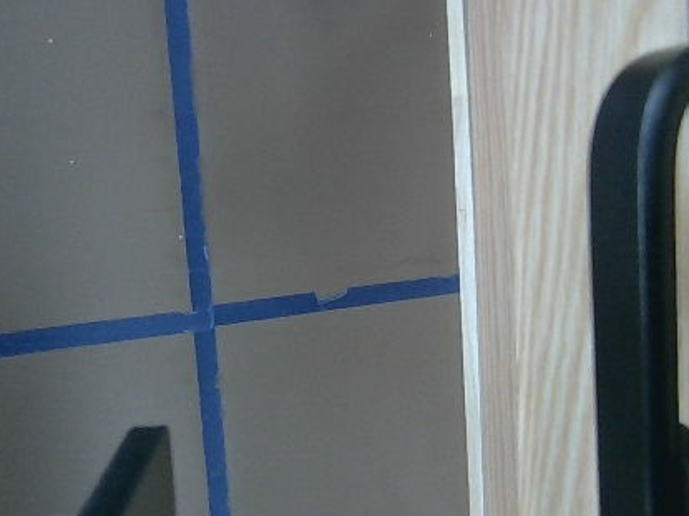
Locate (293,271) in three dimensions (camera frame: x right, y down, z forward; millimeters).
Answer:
(-24, 6, 360)

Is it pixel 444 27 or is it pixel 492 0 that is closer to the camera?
pixel 492 0

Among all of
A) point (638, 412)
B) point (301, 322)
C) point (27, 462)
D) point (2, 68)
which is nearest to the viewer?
point (638, 412)

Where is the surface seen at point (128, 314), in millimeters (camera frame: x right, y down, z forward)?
(-93, 24, 337)

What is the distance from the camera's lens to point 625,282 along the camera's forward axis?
12.5cm

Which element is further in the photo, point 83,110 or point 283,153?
point 283,153

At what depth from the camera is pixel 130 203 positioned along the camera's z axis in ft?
1.084

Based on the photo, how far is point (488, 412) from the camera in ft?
1.236

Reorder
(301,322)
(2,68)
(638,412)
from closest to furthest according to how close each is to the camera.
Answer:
(638,412), (2,68), (301,322)

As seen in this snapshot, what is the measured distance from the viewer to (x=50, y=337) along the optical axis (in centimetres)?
32.6

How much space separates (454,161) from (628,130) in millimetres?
258

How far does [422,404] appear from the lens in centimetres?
39.5

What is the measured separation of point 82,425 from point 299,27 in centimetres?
19.9

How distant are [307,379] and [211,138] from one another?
0.398 ft

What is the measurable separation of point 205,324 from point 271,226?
2.10 inches

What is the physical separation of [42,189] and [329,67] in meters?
0.135

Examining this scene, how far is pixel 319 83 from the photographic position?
0.352 metres

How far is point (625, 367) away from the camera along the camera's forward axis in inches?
4.99

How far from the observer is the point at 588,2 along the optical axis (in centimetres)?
17.9

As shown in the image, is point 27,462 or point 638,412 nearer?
point 638,412

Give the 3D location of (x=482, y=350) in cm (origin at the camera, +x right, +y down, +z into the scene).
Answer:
(6.7, 4.5, 37.6)

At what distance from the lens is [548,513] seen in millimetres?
208

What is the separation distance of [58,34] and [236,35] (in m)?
0.072
